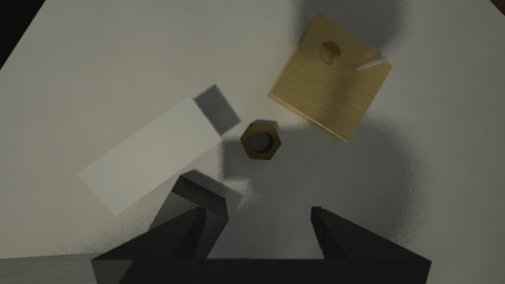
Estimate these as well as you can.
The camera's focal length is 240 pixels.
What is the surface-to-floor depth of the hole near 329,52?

around 1.3 centimeters

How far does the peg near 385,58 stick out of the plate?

around 4.2 centimeters

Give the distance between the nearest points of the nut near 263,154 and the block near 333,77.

around 2.6 centimeters

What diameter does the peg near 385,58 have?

around 0.6 centimeters

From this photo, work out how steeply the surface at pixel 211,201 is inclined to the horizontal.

around 90 deg

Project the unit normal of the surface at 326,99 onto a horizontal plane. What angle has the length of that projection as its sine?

around 0 deg

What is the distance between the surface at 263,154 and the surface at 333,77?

around 11.3 centimeters

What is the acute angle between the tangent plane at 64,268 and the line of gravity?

around 0 deg

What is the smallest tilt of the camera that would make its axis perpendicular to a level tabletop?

around 11 deg

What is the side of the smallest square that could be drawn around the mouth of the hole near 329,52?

around 2.5 centimeters

